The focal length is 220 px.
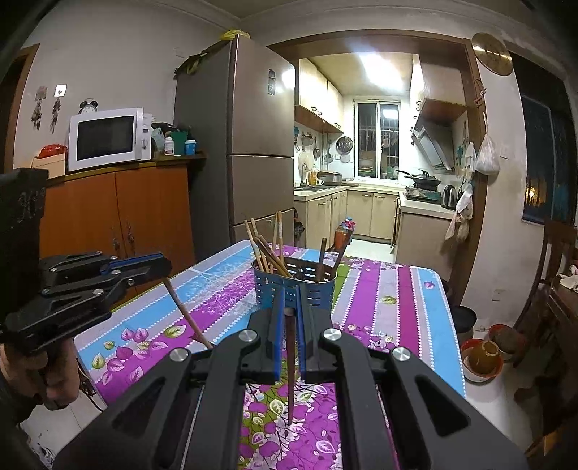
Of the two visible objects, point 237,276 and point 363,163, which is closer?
point 237,276

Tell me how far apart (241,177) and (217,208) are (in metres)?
0.210

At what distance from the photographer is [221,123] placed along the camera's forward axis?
96.0 cm

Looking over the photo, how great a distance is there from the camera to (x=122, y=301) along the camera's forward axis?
0.757 metres

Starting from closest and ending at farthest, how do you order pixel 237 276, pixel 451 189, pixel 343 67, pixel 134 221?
pixel 237 276, pixel 134 221, pixel 451 189, pixel 343 67

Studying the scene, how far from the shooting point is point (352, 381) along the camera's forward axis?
0.055m

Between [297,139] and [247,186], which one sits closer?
[247,186]

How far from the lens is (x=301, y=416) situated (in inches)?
9.27

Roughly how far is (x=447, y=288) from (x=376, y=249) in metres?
1.621

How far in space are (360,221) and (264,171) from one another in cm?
231.6

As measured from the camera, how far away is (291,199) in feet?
4.804

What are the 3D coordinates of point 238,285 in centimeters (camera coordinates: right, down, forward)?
(-14.2, 12.5, 58.6)

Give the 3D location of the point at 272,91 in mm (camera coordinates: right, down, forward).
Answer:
(-102, -856, 1079)

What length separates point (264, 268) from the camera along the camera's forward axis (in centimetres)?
39.4

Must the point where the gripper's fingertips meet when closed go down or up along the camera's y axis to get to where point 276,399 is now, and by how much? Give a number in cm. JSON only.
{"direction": "down", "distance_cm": 20.0}

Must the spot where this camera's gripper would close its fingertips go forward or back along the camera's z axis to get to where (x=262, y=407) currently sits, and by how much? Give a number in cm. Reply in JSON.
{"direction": "forward", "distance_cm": 12.1}

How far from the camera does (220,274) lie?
2.116 feet

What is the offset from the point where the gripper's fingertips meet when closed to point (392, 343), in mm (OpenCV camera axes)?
(197, 165, 234)

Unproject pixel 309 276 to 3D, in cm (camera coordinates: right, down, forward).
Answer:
(3.7, 6.9, 41.3)

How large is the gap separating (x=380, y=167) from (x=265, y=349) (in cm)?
378.1

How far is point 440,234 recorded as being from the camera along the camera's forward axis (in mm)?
1417

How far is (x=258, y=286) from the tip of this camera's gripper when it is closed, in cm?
27.0

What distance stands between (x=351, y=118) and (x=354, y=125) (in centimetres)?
12.8

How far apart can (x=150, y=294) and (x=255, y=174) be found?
81.1cm

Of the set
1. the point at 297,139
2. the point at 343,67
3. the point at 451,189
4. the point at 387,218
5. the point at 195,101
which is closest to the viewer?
the point at 195,101

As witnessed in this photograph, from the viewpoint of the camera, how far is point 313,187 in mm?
2684

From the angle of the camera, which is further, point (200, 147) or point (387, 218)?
point (387, 218)
